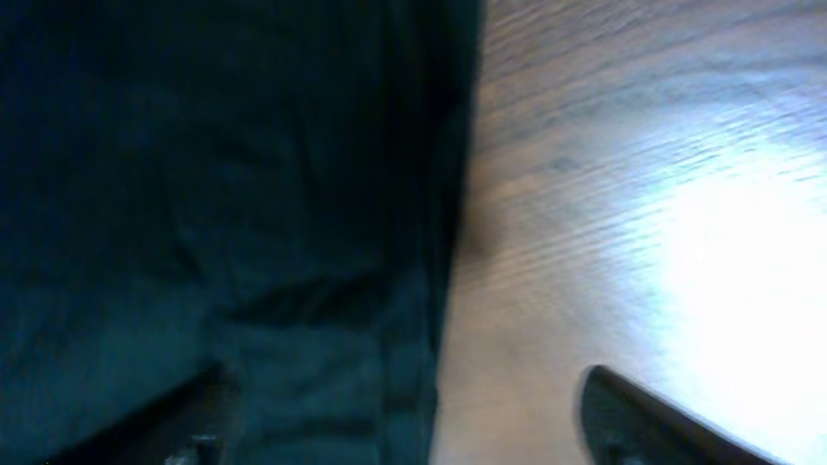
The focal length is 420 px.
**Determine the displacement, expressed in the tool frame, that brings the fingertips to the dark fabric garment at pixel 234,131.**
Left: 1.8 in / up: 1.9 in / forward: 1.6 in

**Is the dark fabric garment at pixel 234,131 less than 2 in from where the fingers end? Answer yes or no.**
No

